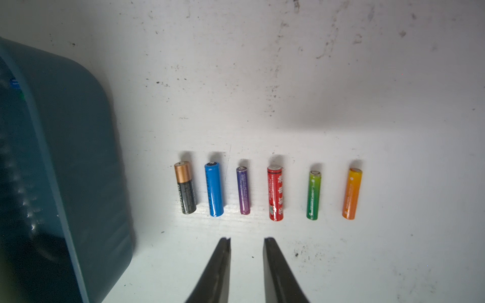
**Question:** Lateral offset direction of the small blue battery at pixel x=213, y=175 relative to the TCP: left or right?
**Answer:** The lateral correction needed for the small blue battery at pixel x=213, y=175 is to the left.

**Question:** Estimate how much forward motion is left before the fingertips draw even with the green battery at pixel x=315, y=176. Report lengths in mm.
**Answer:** Along where the gripper points, the separation between its tips and the green battery at pixel x=315, y=176 is 61 millimeters.

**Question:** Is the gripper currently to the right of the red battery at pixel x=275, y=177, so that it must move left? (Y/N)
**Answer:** N

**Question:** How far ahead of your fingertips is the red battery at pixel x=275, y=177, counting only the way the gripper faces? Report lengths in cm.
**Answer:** Along the tool axis, the red battery at pixel x=275, y=177 sits beyond the tool tip by 6.1 centimeters.

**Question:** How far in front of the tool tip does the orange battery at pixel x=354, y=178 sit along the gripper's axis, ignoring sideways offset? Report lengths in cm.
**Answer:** The axial distance from the jaws to the orange battery at pixel x=354, y=178 is 5.8 centimeters.

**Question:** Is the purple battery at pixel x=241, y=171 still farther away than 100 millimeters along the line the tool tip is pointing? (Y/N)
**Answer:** N

